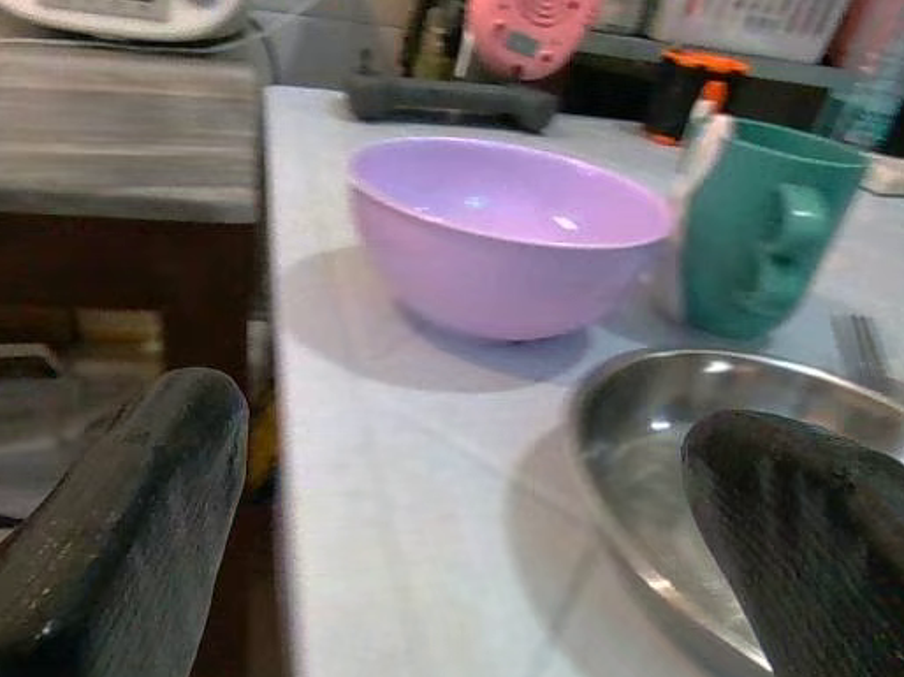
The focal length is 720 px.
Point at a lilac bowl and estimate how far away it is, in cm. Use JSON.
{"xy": [510, 243], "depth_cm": 25.1}
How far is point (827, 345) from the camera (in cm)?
36.8
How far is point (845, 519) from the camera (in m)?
0.070
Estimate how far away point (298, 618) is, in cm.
18.6
